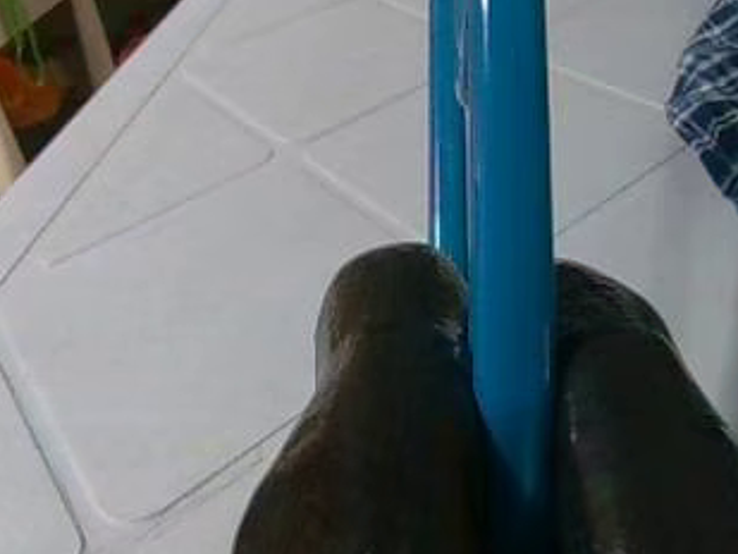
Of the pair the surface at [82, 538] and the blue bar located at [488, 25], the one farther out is the surface at [82, 538].
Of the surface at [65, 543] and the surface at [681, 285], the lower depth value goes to the surface at [65, 543].
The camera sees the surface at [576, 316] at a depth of 7cm.
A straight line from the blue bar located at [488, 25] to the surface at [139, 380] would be 19cm long.
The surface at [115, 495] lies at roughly 21cm from the camera.
